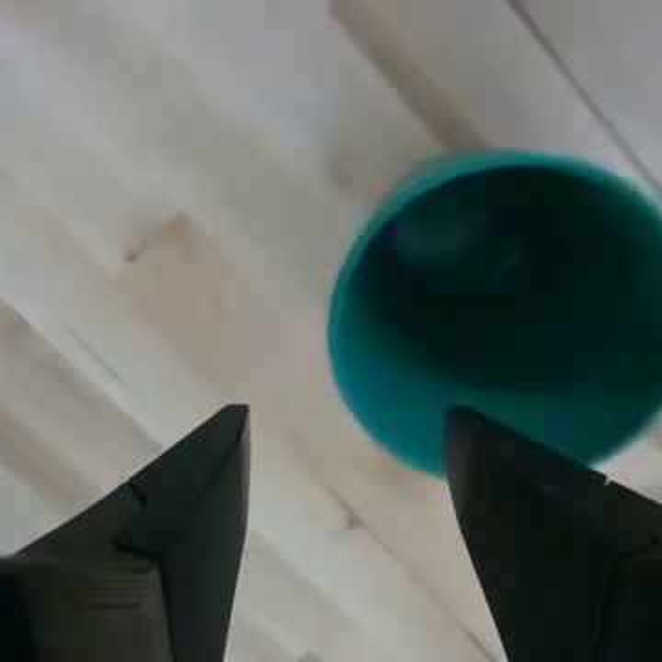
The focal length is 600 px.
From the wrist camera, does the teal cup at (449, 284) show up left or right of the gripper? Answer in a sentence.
The teal cup at (449, 284) is positioned to the gripper's right.
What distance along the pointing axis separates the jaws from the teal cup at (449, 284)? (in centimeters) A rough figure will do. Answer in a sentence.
Ignoring sideways offset, the teal cup at (449, 284) is ahead of the fingertips along the approach axis by 12 cm.
